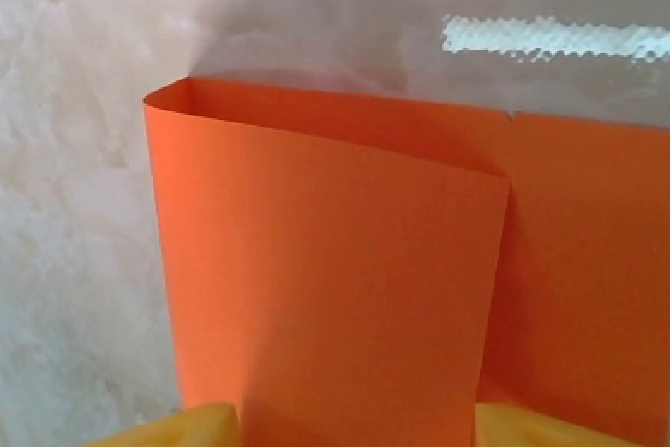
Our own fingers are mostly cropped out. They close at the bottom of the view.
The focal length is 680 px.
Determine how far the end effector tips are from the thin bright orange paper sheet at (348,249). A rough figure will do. 3 centimeters.
